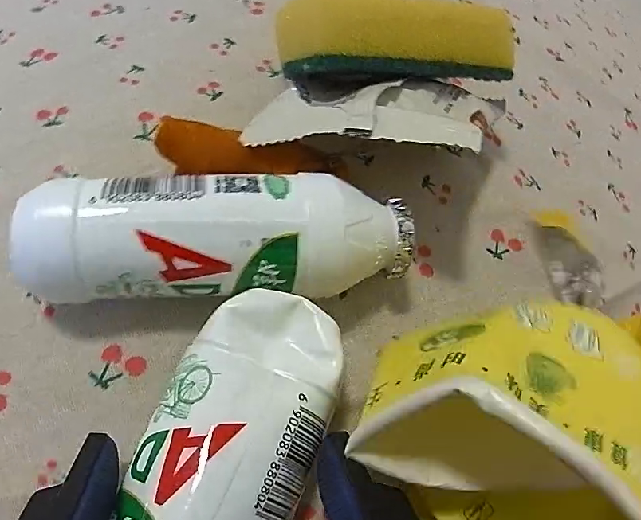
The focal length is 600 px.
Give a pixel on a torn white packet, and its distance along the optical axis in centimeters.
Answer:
[363, 122], 14.7 centimeters

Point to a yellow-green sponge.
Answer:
[391, 33]

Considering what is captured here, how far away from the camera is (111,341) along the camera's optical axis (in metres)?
0.139

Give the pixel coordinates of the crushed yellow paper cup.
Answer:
(540, 411)

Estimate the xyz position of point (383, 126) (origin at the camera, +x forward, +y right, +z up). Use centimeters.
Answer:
(14.5, 2.0, 4.0)

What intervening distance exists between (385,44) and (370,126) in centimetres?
4.2

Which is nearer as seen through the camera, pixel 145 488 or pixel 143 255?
pixel 145 488

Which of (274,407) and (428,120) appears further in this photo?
(428,120)

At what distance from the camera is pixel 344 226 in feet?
0.446

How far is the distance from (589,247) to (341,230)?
143mm

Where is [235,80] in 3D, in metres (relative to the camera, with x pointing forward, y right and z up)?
(0.203, -0.034, 0.079)

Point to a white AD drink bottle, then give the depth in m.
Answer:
(227,460), 0.087 m

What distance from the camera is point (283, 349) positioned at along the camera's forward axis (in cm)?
10.4

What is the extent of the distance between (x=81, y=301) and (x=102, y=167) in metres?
0.062

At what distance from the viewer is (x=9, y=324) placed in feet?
0.437

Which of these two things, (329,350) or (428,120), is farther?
(428,120)

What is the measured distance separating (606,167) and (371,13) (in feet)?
0.567

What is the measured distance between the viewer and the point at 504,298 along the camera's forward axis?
179 mm

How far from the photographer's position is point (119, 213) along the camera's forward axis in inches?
4.76

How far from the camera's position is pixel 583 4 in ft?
1.240

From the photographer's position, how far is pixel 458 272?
0.180m
